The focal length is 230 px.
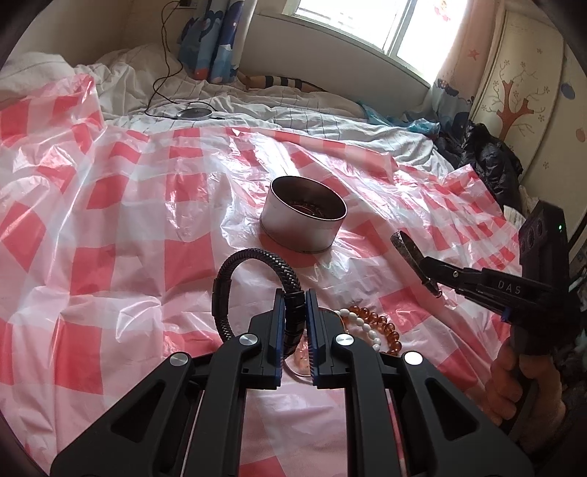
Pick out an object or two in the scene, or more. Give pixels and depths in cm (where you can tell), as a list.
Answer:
- overexposed window (371, 22)
- crinkled checked plastic sheet (121, 205): 20.4 cm

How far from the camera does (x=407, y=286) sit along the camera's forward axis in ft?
0.84

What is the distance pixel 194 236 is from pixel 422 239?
354 mm

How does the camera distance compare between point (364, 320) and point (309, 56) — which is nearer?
point (364, 320)

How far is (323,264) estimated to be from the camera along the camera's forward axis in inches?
9.84

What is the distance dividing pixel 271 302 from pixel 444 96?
1.48 meters

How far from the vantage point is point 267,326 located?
3.53 inches

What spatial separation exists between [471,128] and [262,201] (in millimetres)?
1116

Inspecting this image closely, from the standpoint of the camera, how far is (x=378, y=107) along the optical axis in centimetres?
109.7

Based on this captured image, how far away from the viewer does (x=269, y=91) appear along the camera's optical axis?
77.8 centimetres

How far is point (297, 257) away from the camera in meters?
0.25

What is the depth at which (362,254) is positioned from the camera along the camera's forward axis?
0.28 m

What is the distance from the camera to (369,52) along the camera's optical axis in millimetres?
844

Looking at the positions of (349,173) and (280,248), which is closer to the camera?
(280,248)

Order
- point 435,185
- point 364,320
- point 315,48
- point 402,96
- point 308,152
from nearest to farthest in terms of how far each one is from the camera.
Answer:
point 364,320 < point 308,152 < point 435,185 < point 315,48 < point 402,96

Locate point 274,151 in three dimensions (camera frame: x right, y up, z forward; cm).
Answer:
(-3.4, 17.3, 42.5)

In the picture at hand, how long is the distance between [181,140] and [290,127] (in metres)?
0.40

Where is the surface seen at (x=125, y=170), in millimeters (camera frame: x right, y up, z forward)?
(-234, 96, 245)
